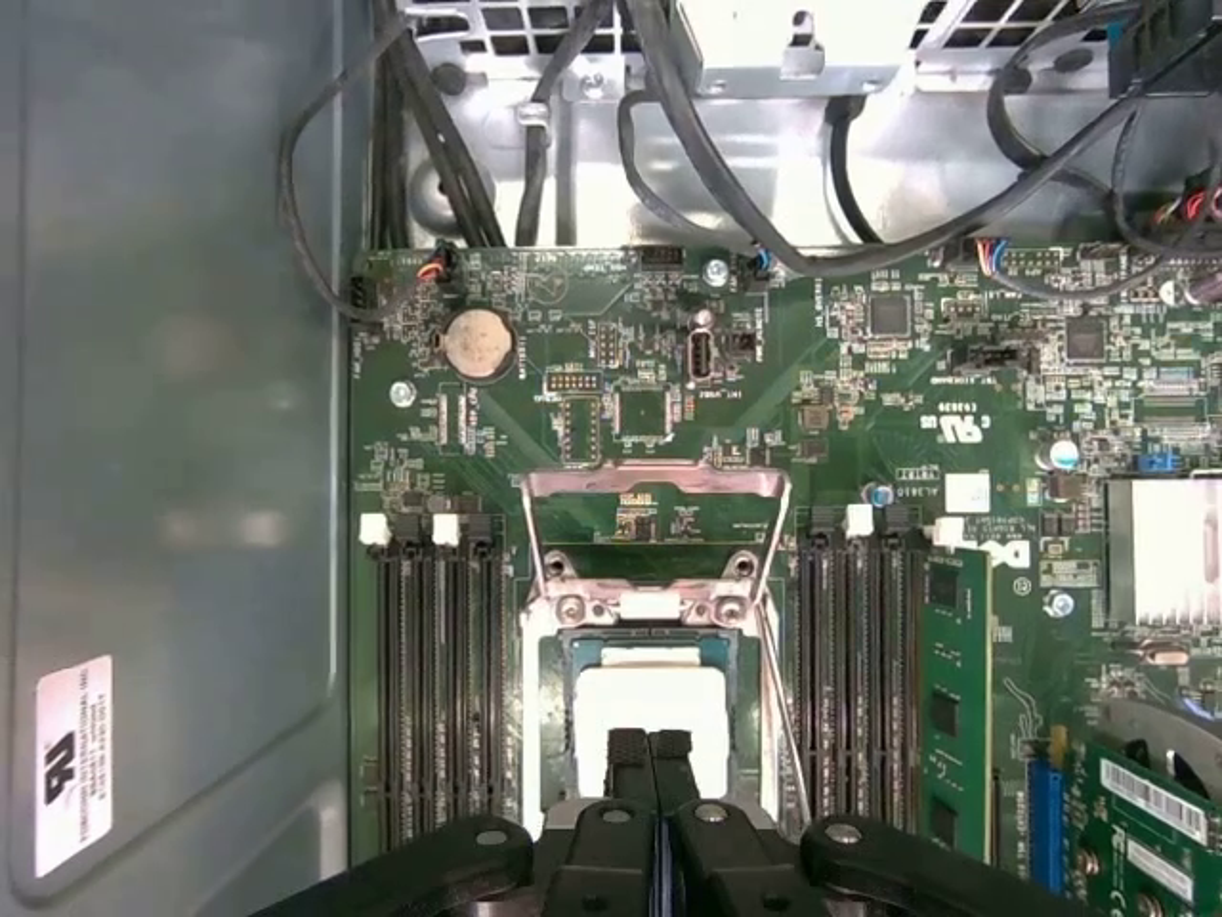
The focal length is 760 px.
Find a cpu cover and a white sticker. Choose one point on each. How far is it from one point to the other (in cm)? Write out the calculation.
Cpu cover: at (653, 484), depth ~ 22.5 cm
White sticker: at (75, 767), depth ~ 11.9 cm
Offset in the image plane ~ 10.7 cm
Depth offset = 22.5 - 11.9 = 10.6 cm
Total distance = sqrt(offset in the image plane**2 + depth offset**2) = sqrt(10.7**2 + 10.6**2) = 15.1 cm
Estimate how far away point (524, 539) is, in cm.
22.6
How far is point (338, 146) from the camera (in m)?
0.22
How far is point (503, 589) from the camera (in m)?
0.23
